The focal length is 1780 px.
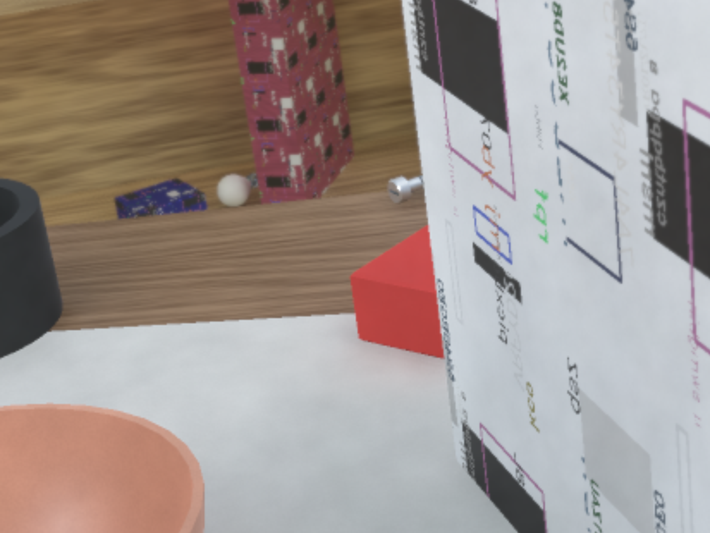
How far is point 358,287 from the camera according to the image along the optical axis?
676 millimetres

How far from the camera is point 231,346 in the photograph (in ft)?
2.292

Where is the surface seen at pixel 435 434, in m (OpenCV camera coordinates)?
(0.028, 0.058, 0.614)

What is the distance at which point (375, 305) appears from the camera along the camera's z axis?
26.55 inches

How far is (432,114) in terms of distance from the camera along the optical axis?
1.738 feet

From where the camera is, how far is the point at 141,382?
0.680 metres

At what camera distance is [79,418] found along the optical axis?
541mm

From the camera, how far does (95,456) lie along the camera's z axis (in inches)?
21.34

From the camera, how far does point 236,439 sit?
0.629 m

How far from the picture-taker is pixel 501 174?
48.5cm
